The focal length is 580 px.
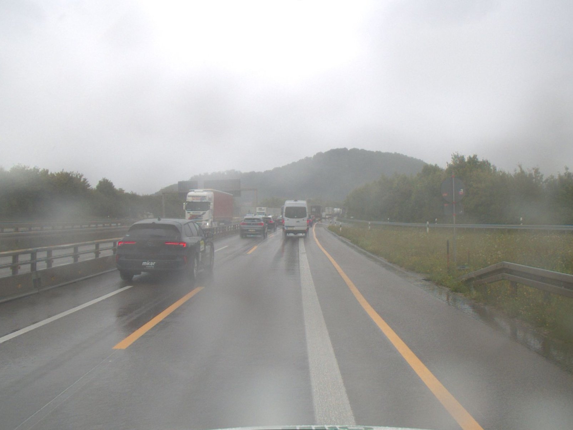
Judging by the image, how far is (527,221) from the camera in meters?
51.3

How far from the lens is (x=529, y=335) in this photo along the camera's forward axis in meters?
9.13

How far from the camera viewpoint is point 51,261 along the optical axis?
1227 cm

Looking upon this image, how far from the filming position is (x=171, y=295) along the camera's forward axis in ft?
41.6

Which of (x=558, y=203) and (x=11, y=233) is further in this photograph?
(x=558, y=203)

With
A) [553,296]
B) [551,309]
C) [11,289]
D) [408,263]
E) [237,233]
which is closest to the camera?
[551,309]

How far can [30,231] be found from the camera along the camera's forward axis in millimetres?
28700

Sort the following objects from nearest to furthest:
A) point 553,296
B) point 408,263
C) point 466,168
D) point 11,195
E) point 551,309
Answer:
point 551,309 → point 553,296 → point 408,263 → point 466,168 → point 11,195

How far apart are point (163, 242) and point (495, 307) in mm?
6971

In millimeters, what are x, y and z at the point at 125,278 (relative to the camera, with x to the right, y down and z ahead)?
(-3497, 1325, 12646)

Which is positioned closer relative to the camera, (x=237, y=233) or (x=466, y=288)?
(x=466, y=288)

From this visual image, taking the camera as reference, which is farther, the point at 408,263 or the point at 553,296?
the point at 408,263

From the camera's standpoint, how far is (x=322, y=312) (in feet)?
30.9

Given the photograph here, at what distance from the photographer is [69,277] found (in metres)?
12.9

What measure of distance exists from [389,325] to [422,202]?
72.7 m

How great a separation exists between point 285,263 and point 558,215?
23.9 meters

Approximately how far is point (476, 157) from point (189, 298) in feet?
215

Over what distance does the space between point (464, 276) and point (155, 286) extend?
7417 mm

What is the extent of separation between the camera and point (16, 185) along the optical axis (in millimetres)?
78434

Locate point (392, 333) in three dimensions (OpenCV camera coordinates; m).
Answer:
(1.45, 1.54, 7.86)

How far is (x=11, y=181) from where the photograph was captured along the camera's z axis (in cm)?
7848

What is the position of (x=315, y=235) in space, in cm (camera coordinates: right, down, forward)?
(209, 139, 4153)

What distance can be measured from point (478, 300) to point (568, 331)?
3428mm
